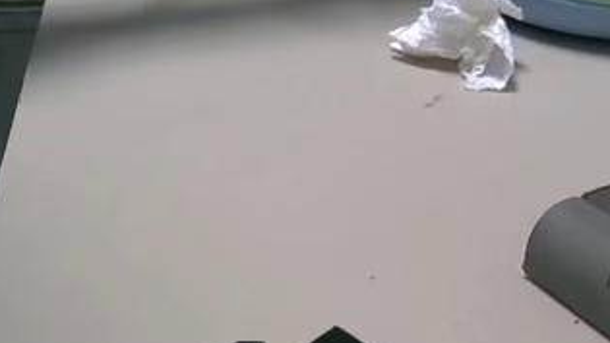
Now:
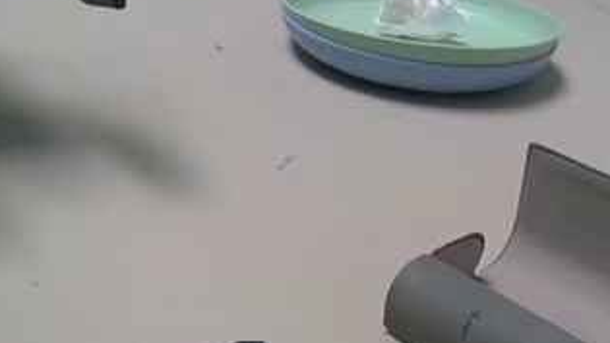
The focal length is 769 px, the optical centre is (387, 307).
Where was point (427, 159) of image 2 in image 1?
[584, 106]
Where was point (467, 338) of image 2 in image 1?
out of view
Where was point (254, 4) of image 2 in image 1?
out of view
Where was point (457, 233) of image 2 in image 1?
out of view
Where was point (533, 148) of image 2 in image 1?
out of view
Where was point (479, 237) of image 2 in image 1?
out of view
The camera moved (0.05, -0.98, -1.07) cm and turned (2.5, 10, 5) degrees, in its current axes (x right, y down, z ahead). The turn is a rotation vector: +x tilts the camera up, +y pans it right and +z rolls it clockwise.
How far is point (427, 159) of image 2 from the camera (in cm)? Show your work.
In image 1: (584, 106)
Lens distortion: small
With the camera's turn undone = (584, 106) rotated by (-2.5, -10, -5) degrees = (429, 136)
Disparity in y = 136 − 159 = -23 px
Pixels from centre = 136 − 307 = -171 px
Depth = (focal length × move down − pixels from centre × move ahead) / disparity = (769 × (-0.98) − (-171) × (-1.07)) / (-23) = (-753.62 − 182.97) / (-23) = -936.59 / (-23) = 40.7 cm
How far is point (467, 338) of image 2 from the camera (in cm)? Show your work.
In image 1: out of view, so can't triangulate
Depth ≈ 25.8 cm
